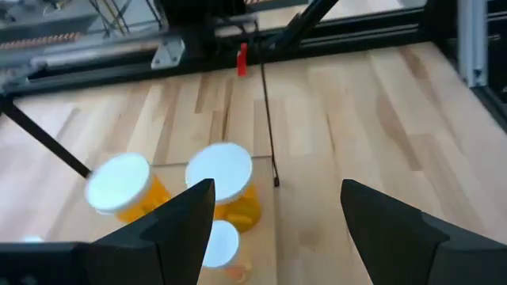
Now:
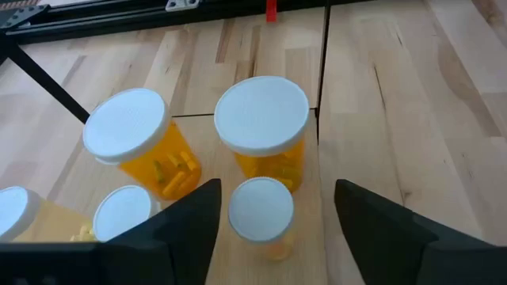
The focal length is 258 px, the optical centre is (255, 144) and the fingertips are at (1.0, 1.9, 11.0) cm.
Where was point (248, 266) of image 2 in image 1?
out of view
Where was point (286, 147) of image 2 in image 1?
[237, 198]
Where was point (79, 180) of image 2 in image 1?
[76, 226]
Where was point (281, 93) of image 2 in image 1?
[234, 157]
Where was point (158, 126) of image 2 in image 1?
[145, 184]
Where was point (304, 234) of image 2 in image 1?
[258, 261]
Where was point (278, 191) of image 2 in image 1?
[230, 231]
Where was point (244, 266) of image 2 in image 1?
out of view
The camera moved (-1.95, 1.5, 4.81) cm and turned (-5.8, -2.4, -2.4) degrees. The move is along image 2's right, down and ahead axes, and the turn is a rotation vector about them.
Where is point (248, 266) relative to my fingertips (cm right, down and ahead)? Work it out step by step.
Same point in image 1: out of view, so can't triangulate
Depth by eye ≈ 14.5 cm
Right of the camera = (x - centre x) * depth / focal length = (248 - 255) * 14.5 / 258 = -0.4 cm
Down from the camera = (y - centre y) * depth / focal length = (266 - 144) * 14.5 / 258 = 6.9 cm
Offset = (right, down, depth) - fingertips = (-0.4, 6.9, 14.5) - (1.0, 1.9, 11.0) = (-1.4, 5.0, 3.5) cm
Would the fingertips close on that exact spot? no
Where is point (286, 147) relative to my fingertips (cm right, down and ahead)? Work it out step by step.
Same point in image 1: (237, 198)
Lens distortion: small
Without the rotation = (237, 198) rotated by (5.8, 2.4, 2.4) degrees = (246, 171)
Disparity in x = 246 - 286 = -40 px
Pixels from centre = 246 - 255 = -9 px
Depth = (focal length * move right - pixels from centre * move ahead) / disparity = (258 * (-1.95) - (-9) * 4.81) / (-40) = (-503.1 - (-43.29)) / (-40) = -459.81 / (-40) = 11.5 cm
Right of the camera = (x - centre x) * depth / focal length = (286 - 255) * 11.5 / 258 = 1.4 cm
Down from the camera = (y - centre y) * depth / focal length = (147 - 144) * 11.5 / 258 = 0.1 cm
Offset = (right, down, depth) - fingertips = (1.4, 0.1, 11.5) - (1.0, 1.9, 11.0) = (0.4, -1.8, 0.5) cm
Would the fingertips close on that exact spot? maybe
